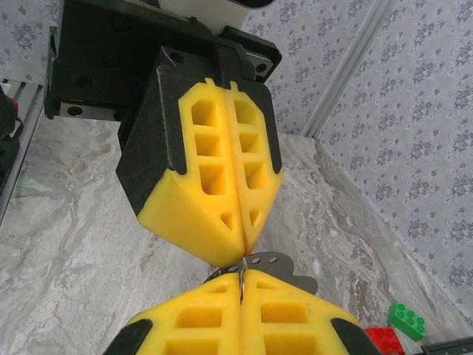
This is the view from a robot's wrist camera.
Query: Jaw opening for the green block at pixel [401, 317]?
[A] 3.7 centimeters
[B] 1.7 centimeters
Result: [A] 3.7 centimeters
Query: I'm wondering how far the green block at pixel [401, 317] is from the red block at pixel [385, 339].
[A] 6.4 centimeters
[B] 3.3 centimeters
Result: [A] 6.4 centimeters
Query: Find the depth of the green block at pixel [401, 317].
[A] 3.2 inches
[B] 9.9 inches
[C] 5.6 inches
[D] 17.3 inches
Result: [D] 17.3 inches
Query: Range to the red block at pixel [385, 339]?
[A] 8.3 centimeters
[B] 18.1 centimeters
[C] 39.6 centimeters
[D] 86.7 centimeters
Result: [C] 39.6 centimeters
